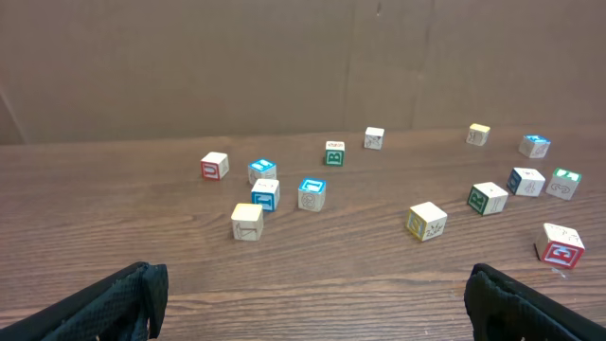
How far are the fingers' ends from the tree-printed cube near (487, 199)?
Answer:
15 inches
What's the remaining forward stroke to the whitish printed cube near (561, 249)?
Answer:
7 inches
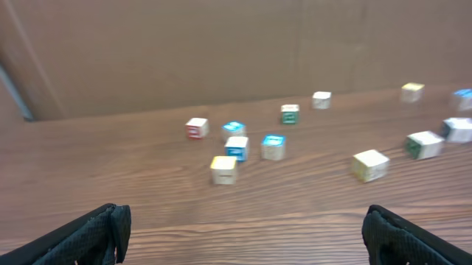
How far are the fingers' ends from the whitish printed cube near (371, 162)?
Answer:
12 inches
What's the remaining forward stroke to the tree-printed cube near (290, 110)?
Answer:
15 inches
